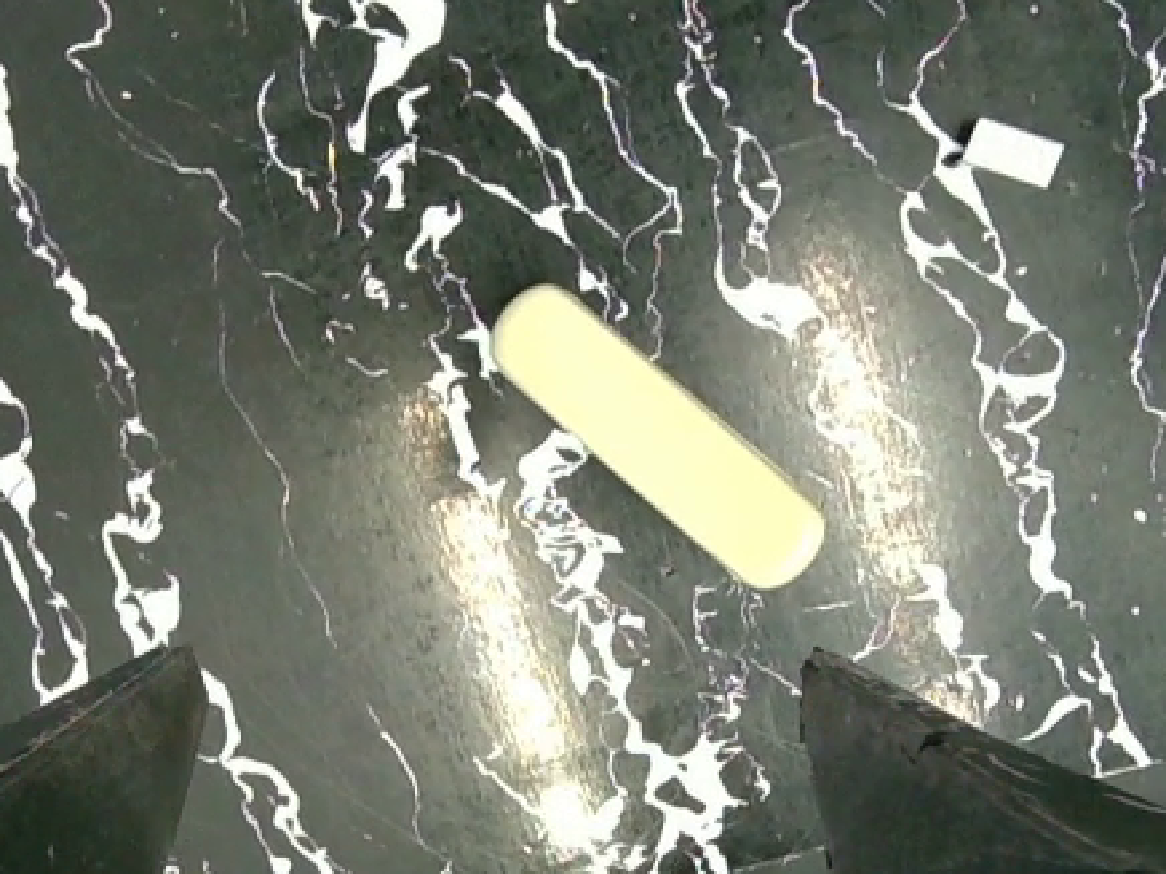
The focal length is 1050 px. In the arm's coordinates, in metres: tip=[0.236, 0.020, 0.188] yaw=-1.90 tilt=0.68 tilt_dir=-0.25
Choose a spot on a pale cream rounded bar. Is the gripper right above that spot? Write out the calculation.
Pale cream rounded bar: at (643, 423)
Spot straight below the gripper: (538, 495)
Offset right in the image ~ 0.029 m
Offset up in the image ~ 0.027 m
Image right, in the arm's axes = (cos(yaw), sin(yaw)) = (cos(-1.90), sin(-1.90)) = (-0.323, -0.946)
Image up, in the arm's axes = (-sin(yaw), cos(yaw)) = (0.946, -0.323)
Move = offset right * image right + offset up * image up = 0.029 * (-0.323, -0.946) + 0.027 * (0.946, -0.323) = (0.016, -0.036) m
Target = tip + move = (0.236, 0.020) + (0.016, -0.036) = (0.252, -0.016) m
Distance to move = sqrt(0.016**2 + (-0.036)**2) = 0.039 m
Lined up (within 0.02 m)? 0.039 >= 0.02, so no
